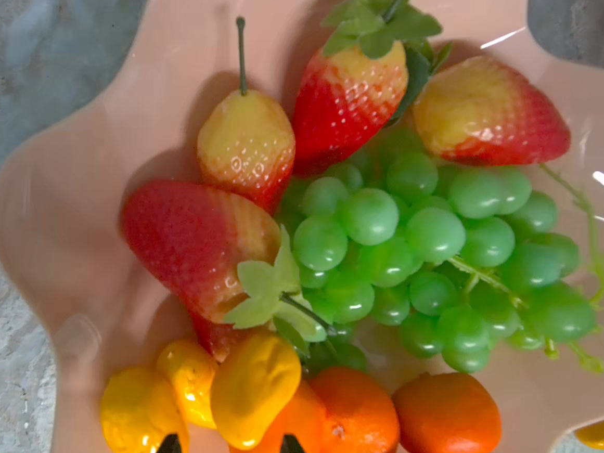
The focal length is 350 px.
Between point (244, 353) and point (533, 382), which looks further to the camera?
point (533, 382)

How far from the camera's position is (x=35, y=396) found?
136 mm

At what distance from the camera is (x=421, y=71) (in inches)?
5.64

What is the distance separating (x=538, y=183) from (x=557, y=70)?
41mm

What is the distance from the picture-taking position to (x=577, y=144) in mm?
174

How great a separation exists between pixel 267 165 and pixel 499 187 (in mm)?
85

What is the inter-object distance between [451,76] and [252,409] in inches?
5.24

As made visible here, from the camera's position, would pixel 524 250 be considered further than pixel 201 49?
Yes

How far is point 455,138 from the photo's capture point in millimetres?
145

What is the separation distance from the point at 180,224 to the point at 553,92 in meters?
0.158

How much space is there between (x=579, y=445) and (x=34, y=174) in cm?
34.0

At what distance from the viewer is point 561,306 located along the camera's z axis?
14.8 cm

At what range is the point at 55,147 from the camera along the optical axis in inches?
3.59

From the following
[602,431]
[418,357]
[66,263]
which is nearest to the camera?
[66,263]

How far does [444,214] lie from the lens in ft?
0.445

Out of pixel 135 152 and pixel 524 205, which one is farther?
pixel 524 205

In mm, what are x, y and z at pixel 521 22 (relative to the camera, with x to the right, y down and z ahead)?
(80, -72, 160)

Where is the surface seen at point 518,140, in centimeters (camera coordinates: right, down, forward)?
(7.4, -2.8, 14.6)

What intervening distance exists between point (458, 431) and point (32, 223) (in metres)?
0.166

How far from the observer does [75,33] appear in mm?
143

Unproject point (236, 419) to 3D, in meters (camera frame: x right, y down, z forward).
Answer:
(-0.022, 0.060, 0.110)

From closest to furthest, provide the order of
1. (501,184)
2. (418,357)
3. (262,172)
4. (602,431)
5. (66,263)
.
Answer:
1. (66,263)
2. (262,172)
3. (501,184)
4. (418,357)
5. (602,431)

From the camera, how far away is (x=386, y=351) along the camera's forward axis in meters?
0.182
